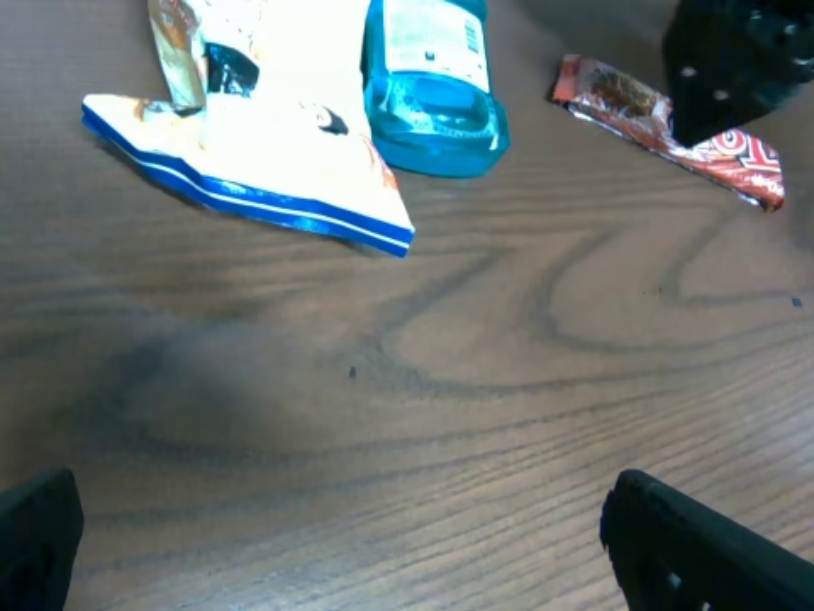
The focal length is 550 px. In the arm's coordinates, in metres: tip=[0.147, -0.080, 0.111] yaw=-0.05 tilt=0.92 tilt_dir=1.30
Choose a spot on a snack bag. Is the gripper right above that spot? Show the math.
Snack bag: at (255, 145)
Spot straight below the gripper: (241, 533)
Gap right in the picture ≈ -0.013 m (measured in the arm's xy plane; from this camera angle, the point appears right of the landing spot)
Gap up in the picture ≈ 0.139 m
Picture right, in the arm's axes = (cos(yaw), sin(yaw)) = (cos(-0.05), sin(-0.05)) = (0.999, -0.050)
Picture up, in the arm's axes = (-sin(yaw), cos(yaw)) = (0.050, 0.999)
Move = gap right * picture right + gap up * picture up = -0.013 * (0.999, -0.050) + 0.139 * (0.050, 0.999) = (-0.006, 0.140) m
New position = tip + move = (0.147, -0.080) + (-0.006, 0.140) = (0.141, 0.060) m
Distance to move = sqrt((-0.006)^2 + 0.140^2) = 0.140 m
Lined up (within 0.02 m)? 0.140 >= 0.02, so no
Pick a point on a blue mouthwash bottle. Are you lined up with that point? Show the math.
Blue mouthwash bottle: at (434, 112)
Spot straight below the gripper: (241, 533)
Gap right in the picture ≈ 0.073 m
Gap up in the picture ≈ 0.189 m
Picture right, in the arm's axes = (cos(yaw), sin(yaw)) = (cos(-0.05), sin(-0.05)) = (0.999, -0.050)
Picture up, in the arm's axes = (-sin(yaw), cos(yaw)) = (0.050, 0.999)
Move = gap right * picture right + gap up * picture up = 0.073 * (0.999, -0.050) + 0.189 * (0.050, 0.999) = (0.082, 0.185) m
New position = tip + move = (0.147, -0.080) + (0.082, 0.185) = (0.229, 0.105) m
Distance to move = sqrt(0.082^2 + 0.185^2) = 0.202 m
Lined up (within 0.02 m)? 0.202 >= 0.02, so no
